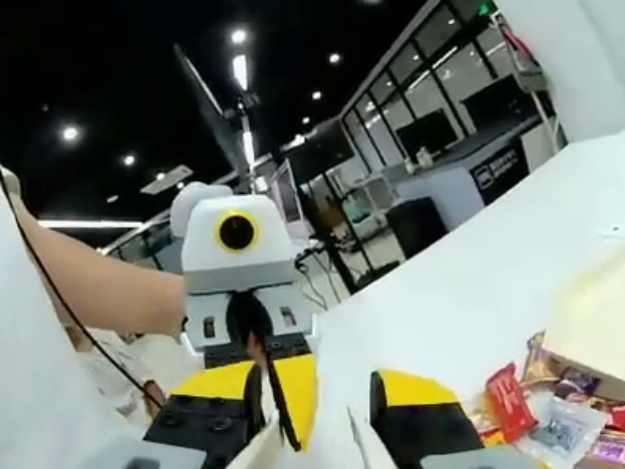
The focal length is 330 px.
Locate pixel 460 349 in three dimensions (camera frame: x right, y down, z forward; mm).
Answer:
(186, 148, 377)

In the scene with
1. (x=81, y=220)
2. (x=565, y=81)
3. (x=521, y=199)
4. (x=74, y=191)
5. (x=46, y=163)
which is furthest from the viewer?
(x=81, y=220)

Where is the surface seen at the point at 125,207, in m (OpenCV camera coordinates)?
(-3.081, -0.410, 4.875)

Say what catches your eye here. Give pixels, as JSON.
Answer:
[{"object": "snacks", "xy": [567, 431]}]

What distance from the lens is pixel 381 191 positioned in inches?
199.55

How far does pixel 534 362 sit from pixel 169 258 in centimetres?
547.9

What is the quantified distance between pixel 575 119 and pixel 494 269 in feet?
7.994

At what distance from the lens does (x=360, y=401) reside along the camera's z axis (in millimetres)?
385

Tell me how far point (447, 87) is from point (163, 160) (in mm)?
4359

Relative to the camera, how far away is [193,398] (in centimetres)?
8.0

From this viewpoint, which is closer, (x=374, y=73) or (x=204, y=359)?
(x=204, y=359)

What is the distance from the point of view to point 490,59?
3160mm

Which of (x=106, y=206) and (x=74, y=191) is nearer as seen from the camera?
(x=74, y=191)

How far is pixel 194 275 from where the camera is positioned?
210 mm

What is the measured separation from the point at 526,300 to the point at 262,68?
4.286m

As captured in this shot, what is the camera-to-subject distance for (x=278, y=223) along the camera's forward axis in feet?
0.725

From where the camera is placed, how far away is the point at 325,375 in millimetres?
497

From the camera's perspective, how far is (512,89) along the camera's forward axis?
261.5 cm
